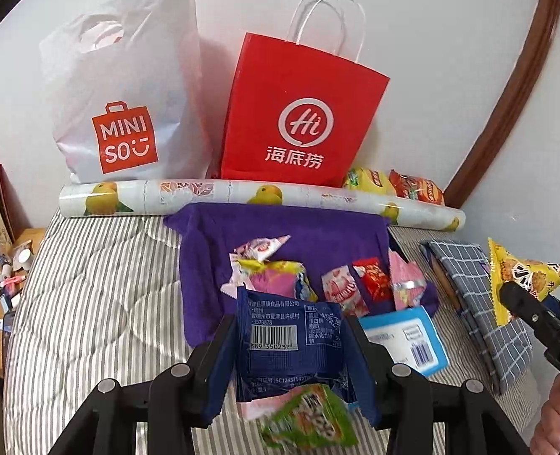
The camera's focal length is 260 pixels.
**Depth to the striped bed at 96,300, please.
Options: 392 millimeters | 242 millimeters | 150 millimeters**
242 millimeters

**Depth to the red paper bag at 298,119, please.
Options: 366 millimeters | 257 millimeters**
366 millimeters

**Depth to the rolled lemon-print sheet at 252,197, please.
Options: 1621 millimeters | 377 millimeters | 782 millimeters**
377 millimeters

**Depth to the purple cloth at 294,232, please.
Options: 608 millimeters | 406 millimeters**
406 millimeters

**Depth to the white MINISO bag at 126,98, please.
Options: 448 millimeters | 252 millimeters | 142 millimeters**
252 millimeters

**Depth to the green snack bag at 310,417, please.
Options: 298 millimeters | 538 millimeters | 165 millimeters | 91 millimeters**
165 millimeters

